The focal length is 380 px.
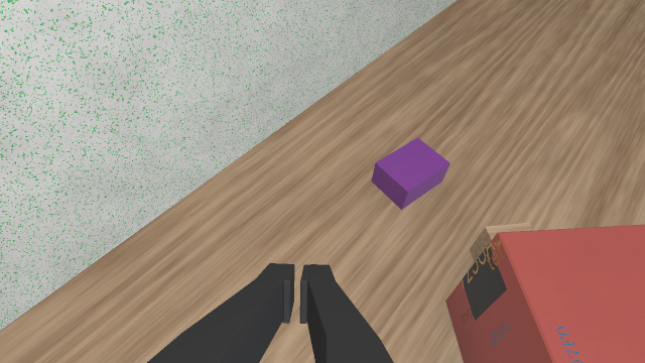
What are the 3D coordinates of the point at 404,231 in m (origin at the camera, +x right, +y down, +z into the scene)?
(0.056, 0.034, 0.263)

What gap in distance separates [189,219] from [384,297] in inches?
5.46

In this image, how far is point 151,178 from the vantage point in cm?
52.3

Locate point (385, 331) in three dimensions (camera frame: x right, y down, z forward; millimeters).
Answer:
(36, 86, 221)

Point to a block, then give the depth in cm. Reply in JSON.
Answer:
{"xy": [409, 172], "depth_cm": 26.8}

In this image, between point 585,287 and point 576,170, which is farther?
point 576,170

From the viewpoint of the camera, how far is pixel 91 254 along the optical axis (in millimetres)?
512

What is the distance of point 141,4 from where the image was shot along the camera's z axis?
385mm

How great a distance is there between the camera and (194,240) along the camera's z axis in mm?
252

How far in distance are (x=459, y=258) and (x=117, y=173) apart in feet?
1.354

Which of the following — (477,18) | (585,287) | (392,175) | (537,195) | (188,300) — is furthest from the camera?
(477,18)

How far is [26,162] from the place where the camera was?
1.251 ft

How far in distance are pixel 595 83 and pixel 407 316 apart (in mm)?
318

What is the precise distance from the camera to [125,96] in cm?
42.6

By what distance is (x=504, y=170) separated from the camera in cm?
30.1

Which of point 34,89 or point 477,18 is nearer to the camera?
point 34,89

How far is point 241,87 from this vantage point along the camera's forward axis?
56.3cm

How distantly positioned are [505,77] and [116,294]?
378mm
